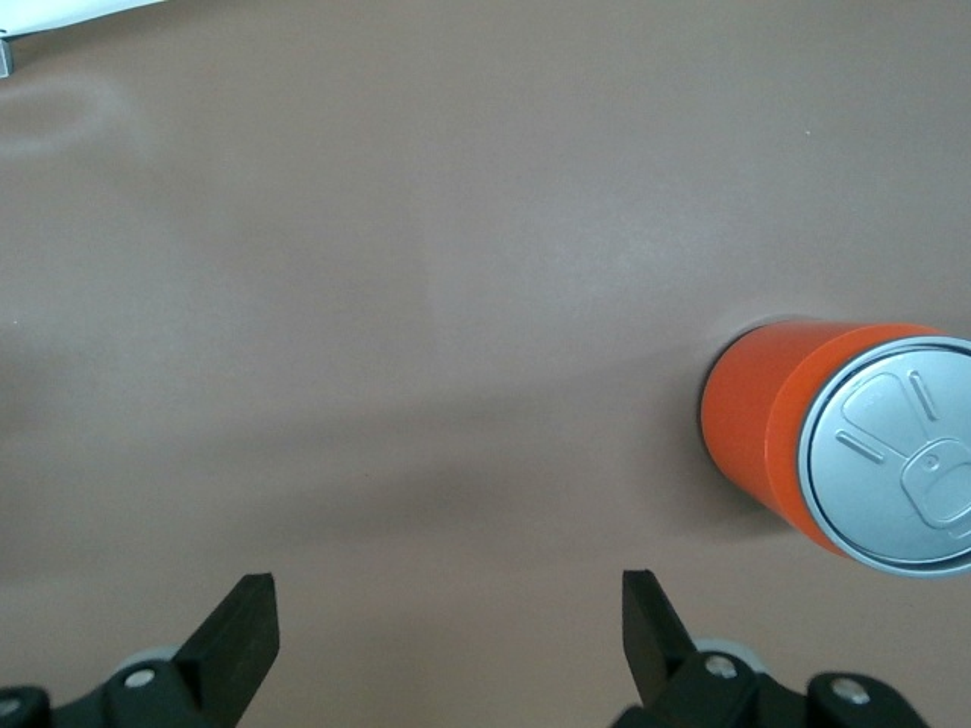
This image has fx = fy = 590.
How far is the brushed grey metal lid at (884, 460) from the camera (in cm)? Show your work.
Physical size ~ 15.7 cm
Opposite edges: (884, 345), (884, 569)
Size in the image = 569 - 345 = 224 px
Distance from the camera = focal length * physical size / size in the image = 590 * 15.7 / 224 = 41.4 cm
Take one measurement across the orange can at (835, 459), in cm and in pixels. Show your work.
Physical size ~ 16.9 cm
Opposite edges: (835, 322), (835, 551)
Size in the image = 551 - 322 = 229 px
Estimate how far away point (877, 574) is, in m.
0.603
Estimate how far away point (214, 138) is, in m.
0.609
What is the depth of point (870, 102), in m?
0.559
